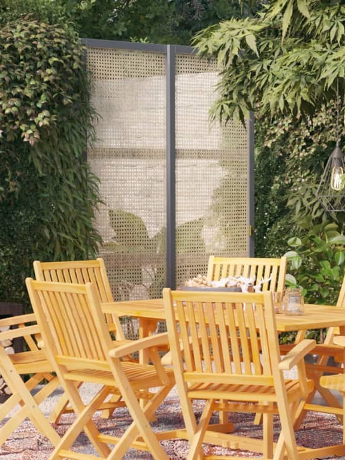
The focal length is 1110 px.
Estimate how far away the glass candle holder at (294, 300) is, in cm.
604.3
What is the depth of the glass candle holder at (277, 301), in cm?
628.5
